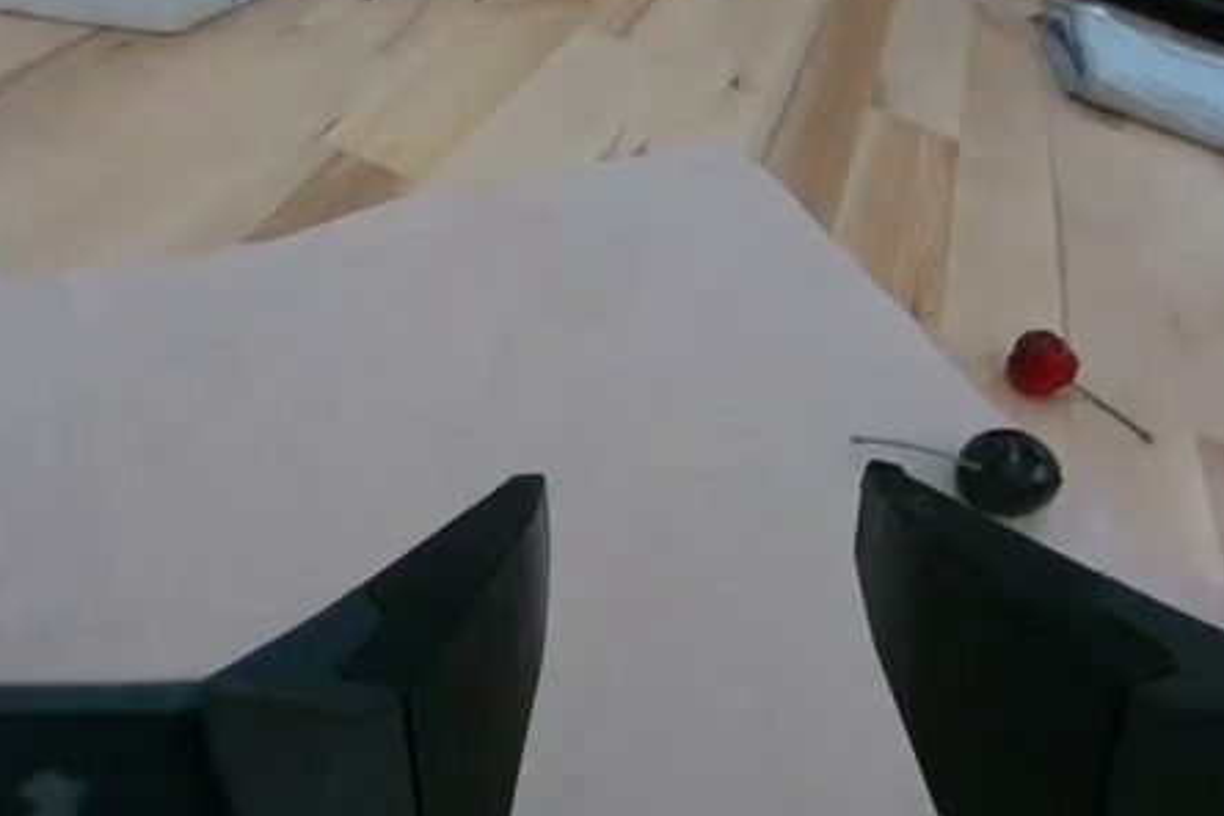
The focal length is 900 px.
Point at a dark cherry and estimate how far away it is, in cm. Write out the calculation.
Location: (1007, 470)
Opposite edges: (957, 472), (1059, 472)
Apparent size = 1059 - 957 = 102 px
True size ~ 2.5 cm
Distance = focal length * true size / apparent size = 900 * 2.5 / 102 = 22.1 cm
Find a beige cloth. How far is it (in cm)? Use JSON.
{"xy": [224, 456], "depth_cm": 20.1}
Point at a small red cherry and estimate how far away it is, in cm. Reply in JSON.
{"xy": [1046, 365], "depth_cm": 28.0}
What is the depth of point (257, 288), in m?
0.240
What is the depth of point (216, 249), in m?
0.249
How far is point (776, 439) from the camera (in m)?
0.244
